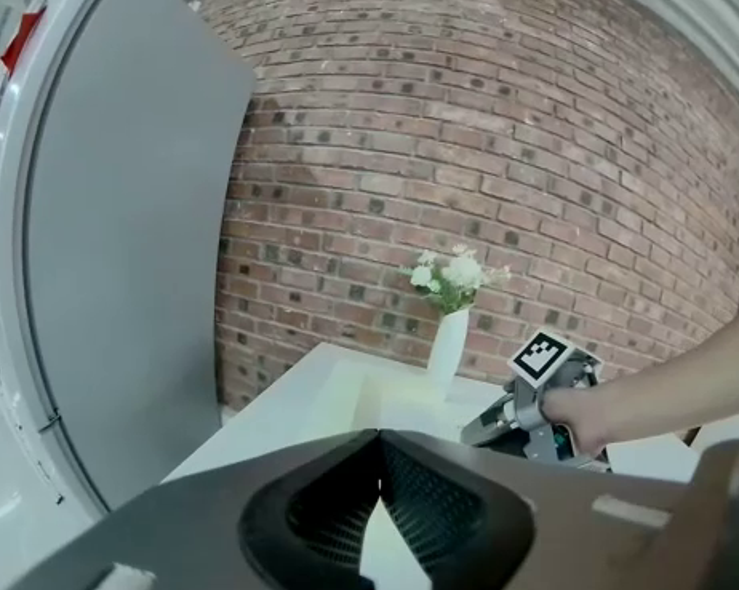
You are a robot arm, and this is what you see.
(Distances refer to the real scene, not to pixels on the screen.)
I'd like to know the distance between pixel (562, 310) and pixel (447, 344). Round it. Straight line: 38 centimetres.
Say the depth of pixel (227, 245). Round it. I'd estimate 74 centimetres.
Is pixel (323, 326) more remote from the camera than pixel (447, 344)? Yes
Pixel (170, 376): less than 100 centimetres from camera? Yes
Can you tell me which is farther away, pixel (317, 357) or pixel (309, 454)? Pixel (317, 357).
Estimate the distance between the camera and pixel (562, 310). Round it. Approximately 58 centimetres.
